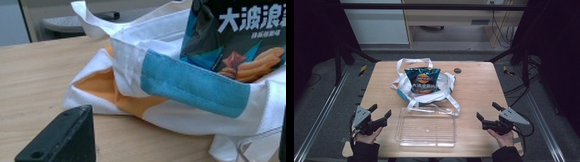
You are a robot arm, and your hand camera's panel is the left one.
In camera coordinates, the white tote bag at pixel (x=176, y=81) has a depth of 22.5 centimetres.
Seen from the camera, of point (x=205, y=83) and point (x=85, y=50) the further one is point (x=85, y=50).
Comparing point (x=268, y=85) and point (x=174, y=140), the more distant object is point (x=174, y=140).
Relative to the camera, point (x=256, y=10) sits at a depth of 25.7 centimetres.
